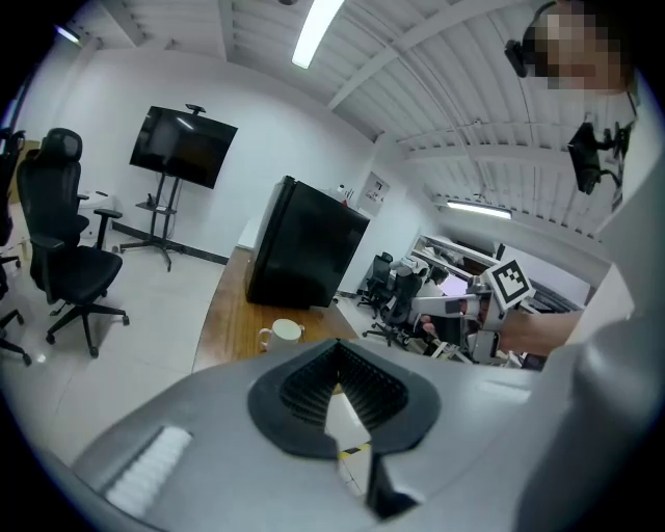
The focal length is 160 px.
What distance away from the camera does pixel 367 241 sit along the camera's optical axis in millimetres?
2690

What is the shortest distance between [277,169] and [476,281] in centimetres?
220.7

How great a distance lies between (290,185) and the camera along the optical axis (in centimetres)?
47.3

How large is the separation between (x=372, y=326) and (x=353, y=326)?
354mm

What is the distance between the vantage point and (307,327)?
1.915ft

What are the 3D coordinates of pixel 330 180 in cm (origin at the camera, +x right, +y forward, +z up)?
(-4.4, 210.9, 120.9)

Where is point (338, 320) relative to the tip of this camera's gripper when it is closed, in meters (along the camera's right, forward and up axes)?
(0.012, 0.619, -0.220)

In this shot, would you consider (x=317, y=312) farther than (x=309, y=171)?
No

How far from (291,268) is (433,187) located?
12.409 ft

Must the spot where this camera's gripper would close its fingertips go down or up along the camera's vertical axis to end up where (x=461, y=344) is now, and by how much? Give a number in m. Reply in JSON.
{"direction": "down", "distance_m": 0.091}

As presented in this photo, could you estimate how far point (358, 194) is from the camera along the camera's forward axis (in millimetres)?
2291

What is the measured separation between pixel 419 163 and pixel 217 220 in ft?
11.223

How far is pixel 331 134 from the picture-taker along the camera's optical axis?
1850 millimetres

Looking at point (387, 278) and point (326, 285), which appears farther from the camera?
point (387, 278)

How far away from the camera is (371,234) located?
2.683m

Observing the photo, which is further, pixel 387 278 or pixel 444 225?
pixel 444 225

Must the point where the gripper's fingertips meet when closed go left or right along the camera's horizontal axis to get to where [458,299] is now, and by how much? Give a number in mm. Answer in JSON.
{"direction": "right", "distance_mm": 184}

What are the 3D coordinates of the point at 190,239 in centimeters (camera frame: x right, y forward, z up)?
(-186.7, 161.5, 31.7)

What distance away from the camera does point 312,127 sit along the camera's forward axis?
1707 millimetres

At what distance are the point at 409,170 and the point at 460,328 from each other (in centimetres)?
327.9

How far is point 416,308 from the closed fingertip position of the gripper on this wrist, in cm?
19.0

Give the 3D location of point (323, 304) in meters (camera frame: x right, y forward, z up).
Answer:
(-0.049, 0.726, -0.195)

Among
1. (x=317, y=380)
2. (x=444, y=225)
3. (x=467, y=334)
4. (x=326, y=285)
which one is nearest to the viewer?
(x=317, y=380)

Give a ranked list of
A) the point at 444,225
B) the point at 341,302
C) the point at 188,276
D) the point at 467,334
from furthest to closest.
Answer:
the point at 444,225, the point at 341,302, the point at 188,276, the point at 467,334

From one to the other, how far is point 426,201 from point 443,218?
84.9cm

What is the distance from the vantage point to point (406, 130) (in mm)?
1832

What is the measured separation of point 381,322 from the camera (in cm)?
246.8
